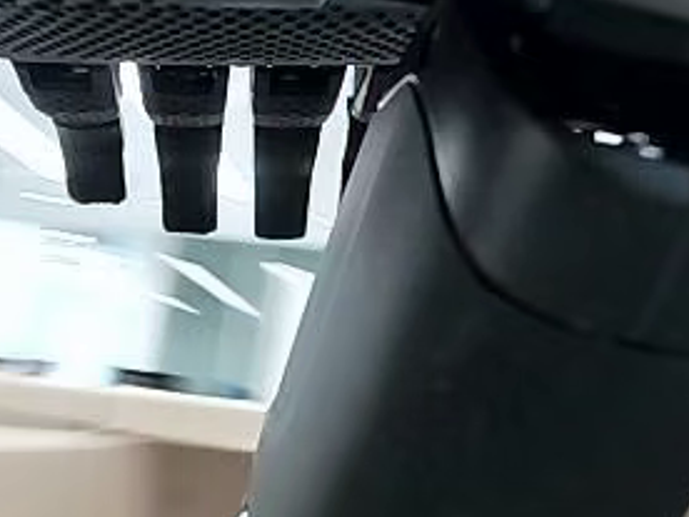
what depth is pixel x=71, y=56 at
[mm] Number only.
83

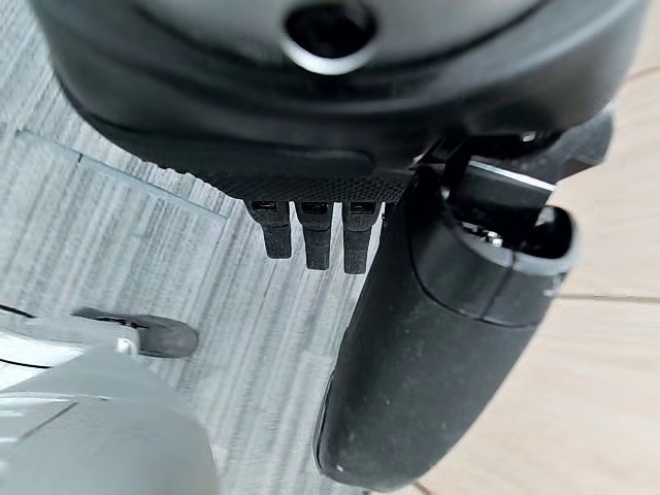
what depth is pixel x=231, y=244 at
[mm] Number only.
606

